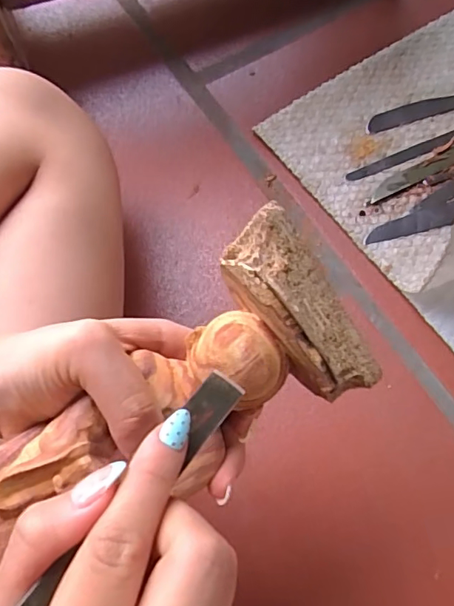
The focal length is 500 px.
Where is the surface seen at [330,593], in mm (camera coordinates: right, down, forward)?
(69, 192, 326)

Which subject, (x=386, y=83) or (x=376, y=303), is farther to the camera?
(x=386, y=83)

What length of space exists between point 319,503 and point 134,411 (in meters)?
0.207

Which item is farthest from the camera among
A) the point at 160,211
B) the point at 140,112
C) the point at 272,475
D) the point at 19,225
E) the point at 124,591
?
the point at 140,112

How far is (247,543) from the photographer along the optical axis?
345mm

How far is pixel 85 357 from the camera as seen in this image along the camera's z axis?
0.646ft

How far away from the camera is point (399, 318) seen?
39.9cm

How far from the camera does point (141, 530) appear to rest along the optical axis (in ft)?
0.499

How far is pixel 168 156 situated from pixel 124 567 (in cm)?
40.6

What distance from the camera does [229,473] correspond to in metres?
0.219

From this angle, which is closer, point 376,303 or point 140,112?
point 376,303

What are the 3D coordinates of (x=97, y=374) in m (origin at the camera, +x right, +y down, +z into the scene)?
(-0.049, 0.028, 0.197)

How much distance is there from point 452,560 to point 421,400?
0.108 metres

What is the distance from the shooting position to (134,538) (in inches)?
5.92

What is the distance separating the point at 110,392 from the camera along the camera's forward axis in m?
0.197

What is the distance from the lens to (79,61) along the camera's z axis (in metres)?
0.591

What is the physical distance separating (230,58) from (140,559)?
51.3 cm

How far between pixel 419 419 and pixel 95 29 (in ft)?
1.713

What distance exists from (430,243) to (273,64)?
0.257 meters

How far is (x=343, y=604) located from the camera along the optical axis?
0.322m

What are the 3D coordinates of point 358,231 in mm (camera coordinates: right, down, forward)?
(114, -62, 431)

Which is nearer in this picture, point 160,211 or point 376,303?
point 376,303

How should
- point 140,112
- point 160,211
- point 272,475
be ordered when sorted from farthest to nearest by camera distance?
point 140,112
point 160,211
point 272,475
